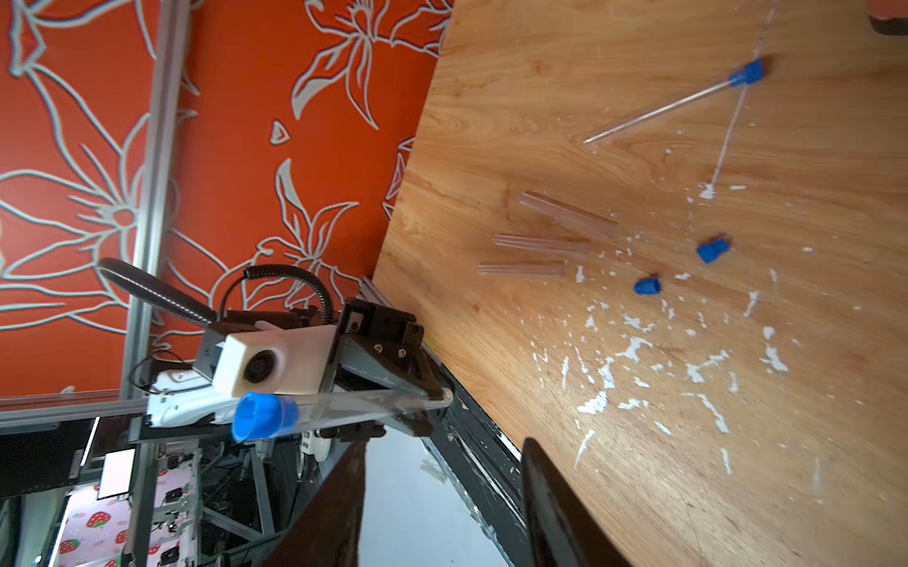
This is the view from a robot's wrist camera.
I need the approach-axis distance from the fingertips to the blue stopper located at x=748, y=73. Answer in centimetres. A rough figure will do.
26 centimetres along the approach axis.
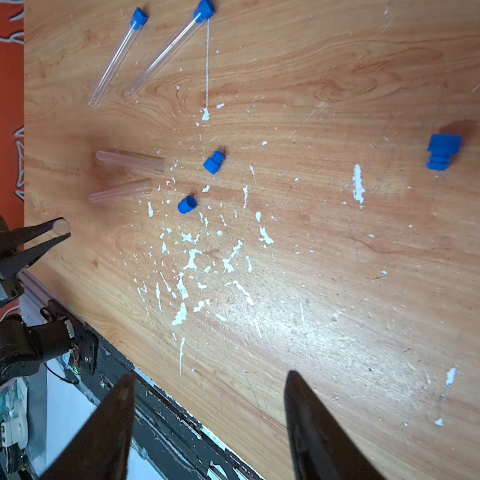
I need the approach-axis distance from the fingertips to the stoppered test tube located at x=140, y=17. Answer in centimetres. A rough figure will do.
36 centimetres along the approach axis.
